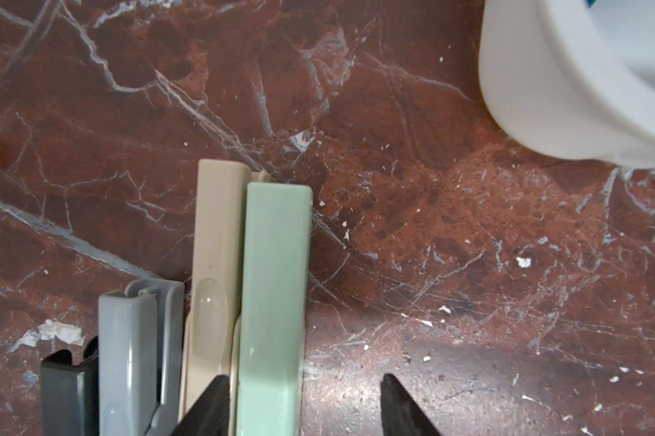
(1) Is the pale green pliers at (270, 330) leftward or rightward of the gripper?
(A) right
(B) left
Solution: B
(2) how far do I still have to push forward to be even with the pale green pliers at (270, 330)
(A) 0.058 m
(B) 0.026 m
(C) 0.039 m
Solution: B
